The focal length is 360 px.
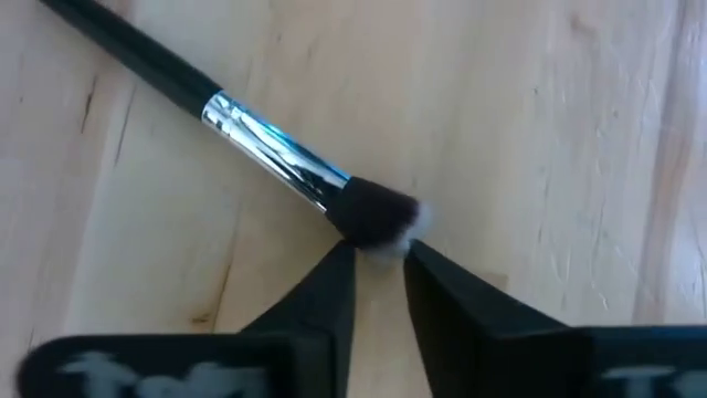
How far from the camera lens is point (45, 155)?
11.2 cm

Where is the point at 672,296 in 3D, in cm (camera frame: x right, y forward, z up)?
(10.7, 11.9, -3.4)

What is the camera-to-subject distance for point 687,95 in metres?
0.121

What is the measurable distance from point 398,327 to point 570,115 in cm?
9.0

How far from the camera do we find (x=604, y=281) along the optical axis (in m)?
0.118

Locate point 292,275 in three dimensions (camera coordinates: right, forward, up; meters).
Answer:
(-0.018, 0.112, -0.025)

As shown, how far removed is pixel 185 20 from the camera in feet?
0.378

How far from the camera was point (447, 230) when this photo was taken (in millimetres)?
116

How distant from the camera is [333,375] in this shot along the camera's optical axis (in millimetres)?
59

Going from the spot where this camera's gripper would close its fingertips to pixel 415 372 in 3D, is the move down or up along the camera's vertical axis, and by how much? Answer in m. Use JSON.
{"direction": "down", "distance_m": 0.038}

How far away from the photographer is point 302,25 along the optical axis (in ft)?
0.383

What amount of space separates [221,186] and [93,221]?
0.042 metres

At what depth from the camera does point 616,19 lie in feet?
0.397

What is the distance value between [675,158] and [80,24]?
19.7cm

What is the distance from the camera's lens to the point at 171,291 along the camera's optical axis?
0.363 ft

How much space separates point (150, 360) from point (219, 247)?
0.081 m

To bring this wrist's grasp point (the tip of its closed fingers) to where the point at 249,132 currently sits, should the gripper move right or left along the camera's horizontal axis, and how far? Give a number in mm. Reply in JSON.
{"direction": "left", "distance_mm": 40}

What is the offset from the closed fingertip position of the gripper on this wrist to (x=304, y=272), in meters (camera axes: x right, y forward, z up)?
(-0.025, 0.003, -0.005)

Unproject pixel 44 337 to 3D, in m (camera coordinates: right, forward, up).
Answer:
(-0.095, 0.110, -0.044)

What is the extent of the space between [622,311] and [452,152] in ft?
0.254

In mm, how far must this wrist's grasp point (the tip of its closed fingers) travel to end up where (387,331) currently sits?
25

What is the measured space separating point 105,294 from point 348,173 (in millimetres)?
85
